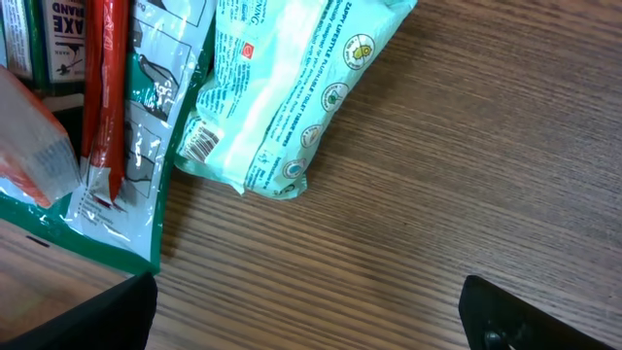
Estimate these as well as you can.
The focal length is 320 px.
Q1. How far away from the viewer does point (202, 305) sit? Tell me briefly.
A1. Point (202, 305) sits 8.9 in from the camera.

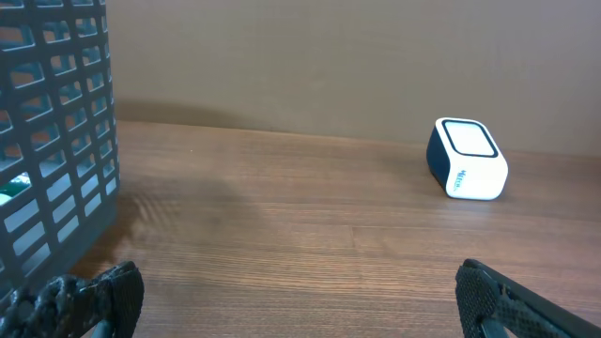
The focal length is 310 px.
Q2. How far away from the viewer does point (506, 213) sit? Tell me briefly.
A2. Point (506, 213) sits 17.3 in from the camera.

